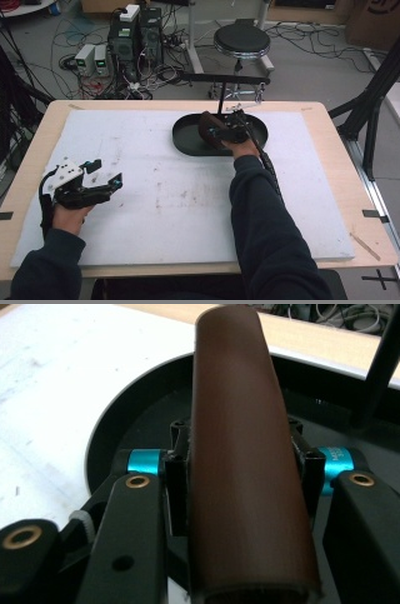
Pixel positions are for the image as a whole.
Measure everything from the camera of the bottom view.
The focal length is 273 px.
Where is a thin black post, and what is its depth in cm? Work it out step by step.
Location: (386, 360)
Endpoints: (374, 358), (395, 368)
Apparent size = √((395 − 374)² + (368 − 358)²) = 23 px
True size ≈ 1.1 cm
Depth = focal length × true size / apparent size = 273 × 1.1 / 23 = 13.1 cm
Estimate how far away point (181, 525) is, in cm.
9.4
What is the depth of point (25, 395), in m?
0.267
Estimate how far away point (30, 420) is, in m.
0.242
